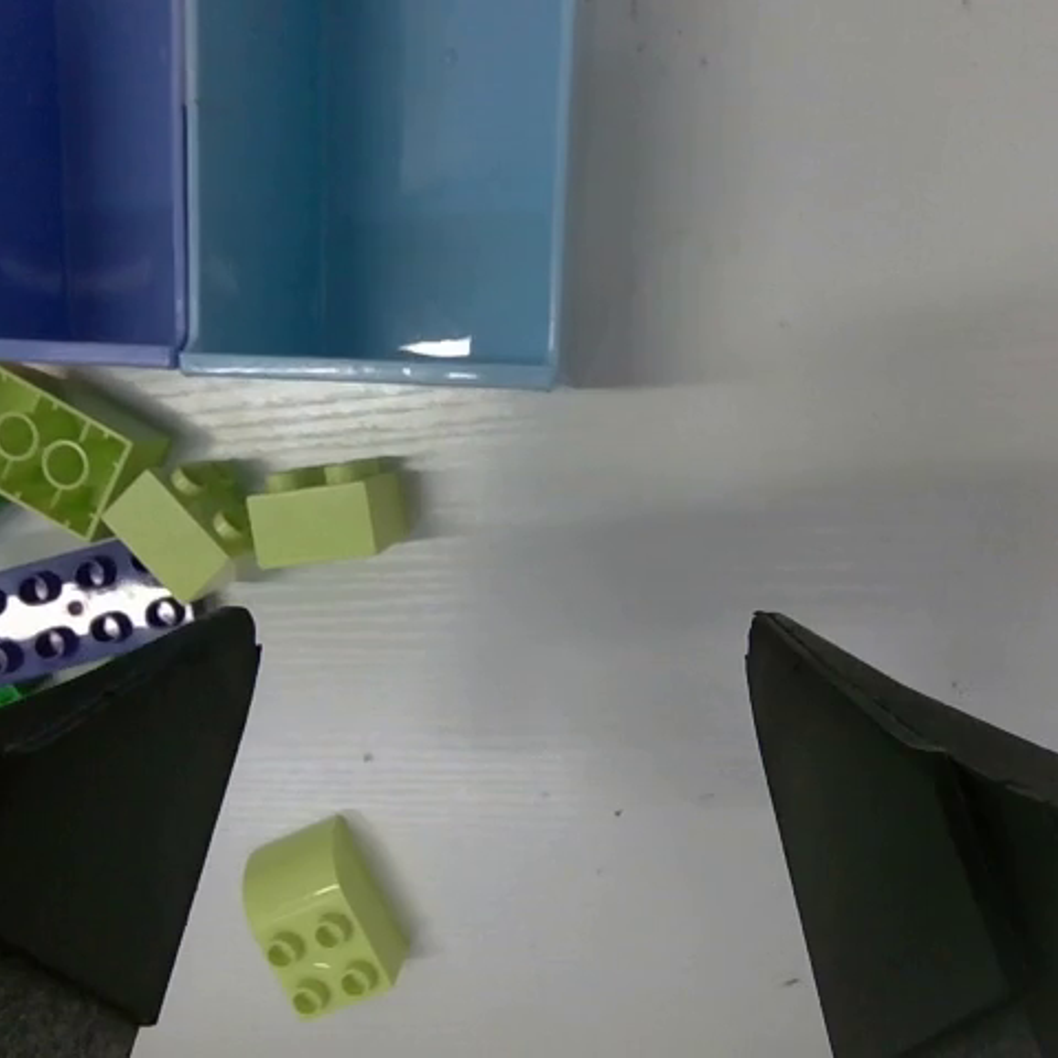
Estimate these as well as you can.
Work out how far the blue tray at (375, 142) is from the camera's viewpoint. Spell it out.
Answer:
Twenty-three centimetres
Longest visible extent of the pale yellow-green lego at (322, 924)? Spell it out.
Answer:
Five centimetres
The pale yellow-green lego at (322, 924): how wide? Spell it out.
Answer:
Four centimetres
